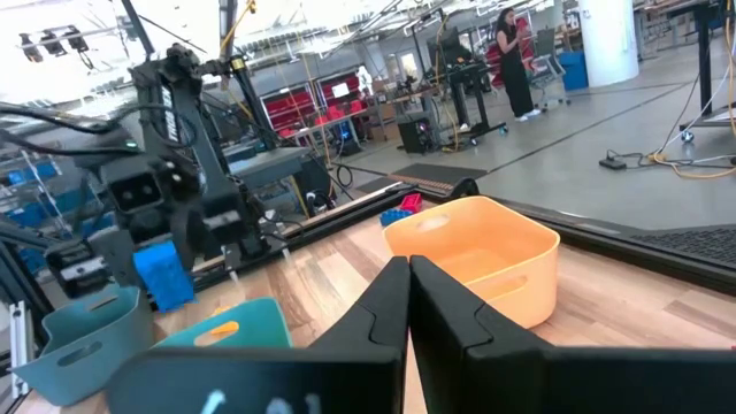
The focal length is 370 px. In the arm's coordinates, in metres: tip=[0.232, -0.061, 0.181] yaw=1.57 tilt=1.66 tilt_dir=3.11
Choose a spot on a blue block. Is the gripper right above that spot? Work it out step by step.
Blue block: pixel (156, 262)
Going straight down, the gripper lands: below the image
Gap right in the image ≈ -0.219 m
Gap up in the image ≈ 0.202 m
Image right, in the arm's axes = (cos(yaw), sin(yaw)) = (cos(1.57), sin(1.57)) = (0.001, 1.000)
Image up, in the arm's axes = (-sin(yaw), cos(yaw)) = (-1.000, 0.001)
Move = gap right × image right + gap up × image up = -0.219 × (0.001, 1.000) + 0.202 × (-1.000, 0.001) = (-0.202, -0.219) m
Target = tip + move = (0.232, -0.061) + (-0.202, -0.219) = (0.030, -0.280) m
Length of the move = √((-0.202)² + (-0.219)²) = 0.298 m
Lined up (within 0.02 m)? 0.298 ≥ 0.02, so no
